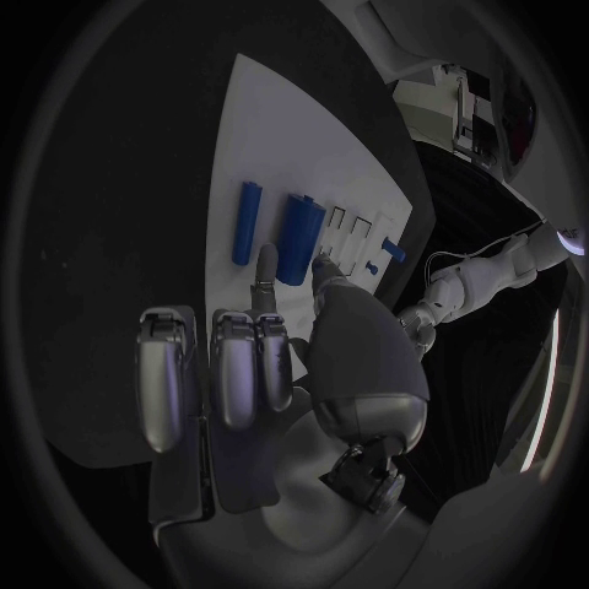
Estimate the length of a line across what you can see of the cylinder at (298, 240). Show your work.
Actual size ≈ 3.0 cm
Edge pixels: (279, 236), (314, 245)
Size in pixels = √((314 - 279)² + (245 - 236)²) = 36 px
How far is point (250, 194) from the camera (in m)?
0.100
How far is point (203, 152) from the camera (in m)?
0.082
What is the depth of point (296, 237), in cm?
12.7
